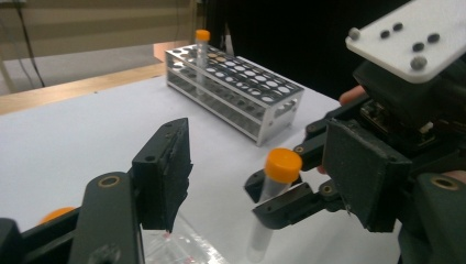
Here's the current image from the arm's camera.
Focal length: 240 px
The orange cap at pixel (284,163) measures 19mm across.
